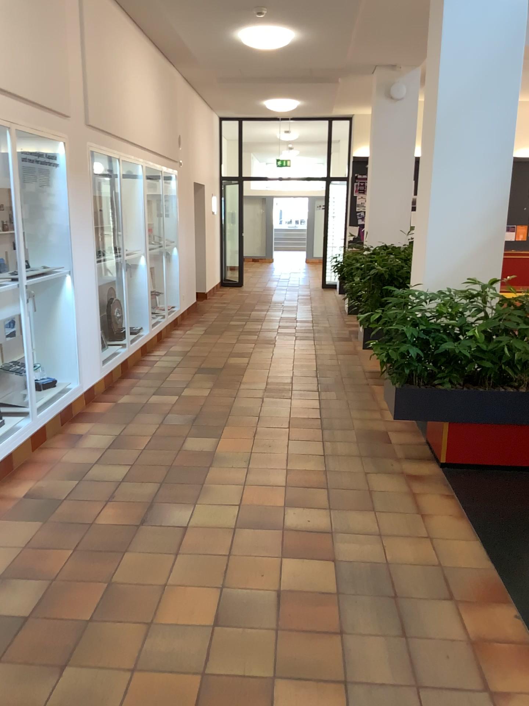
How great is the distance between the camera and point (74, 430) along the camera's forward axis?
4355 mm

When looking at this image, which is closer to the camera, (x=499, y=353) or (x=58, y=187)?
(x=499, y=353)

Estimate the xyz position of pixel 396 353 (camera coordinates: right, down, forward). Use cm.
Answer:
(87, 5, 380)

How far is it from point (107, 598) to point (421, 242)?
3.35 meters

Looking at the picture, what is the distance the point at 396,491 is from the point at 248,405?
5.84 feet

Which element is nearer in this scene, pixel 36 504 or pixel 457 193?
pixel 36 504

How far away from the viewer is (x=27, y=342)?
13.6 ft

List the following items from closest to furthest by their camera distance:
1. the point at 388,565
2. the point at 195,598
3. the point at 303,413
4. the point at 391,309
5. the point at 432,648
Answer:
the point at 432,648 → the point at 195,598 → the point at 388,565 → the point at 391,309 → the point at 303,413

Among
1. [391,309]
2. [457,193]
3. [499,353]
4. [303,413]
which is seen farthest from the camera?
[303,413]

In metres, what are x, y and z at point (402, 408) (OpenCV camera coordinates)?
(0.90, 0.41, 3.77)

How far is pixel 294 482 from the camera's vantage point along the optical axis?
140 inches

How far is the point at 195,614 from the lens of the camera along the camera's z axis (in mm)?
2389

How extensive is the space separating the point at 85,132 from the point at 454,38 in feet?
9.58

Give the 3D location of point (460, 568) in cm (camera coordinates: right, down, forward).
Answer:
(92, 104, 272)

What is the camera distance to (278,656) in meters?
2.18

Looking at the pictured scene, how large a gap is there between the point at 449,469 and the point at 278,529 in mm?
1355

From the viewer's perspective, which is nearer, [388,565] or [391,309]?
[388,565]

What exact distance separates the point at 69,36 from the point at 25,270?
1.90 metres

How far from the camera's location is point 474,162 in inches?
171

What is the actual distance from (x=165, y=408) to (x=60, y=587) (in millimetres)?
2387

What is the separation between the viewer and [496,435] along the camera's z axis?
3686mm

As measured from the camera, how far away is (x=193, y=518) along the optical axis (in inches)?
124

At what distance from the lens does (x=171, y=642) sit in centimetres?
223
